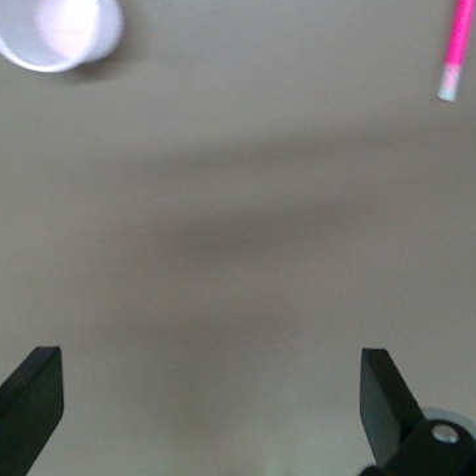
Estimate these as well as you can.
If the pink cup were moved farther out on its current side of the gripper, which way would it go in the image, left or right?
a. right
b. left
b
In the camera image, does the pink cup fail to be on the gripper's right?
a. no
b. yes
b
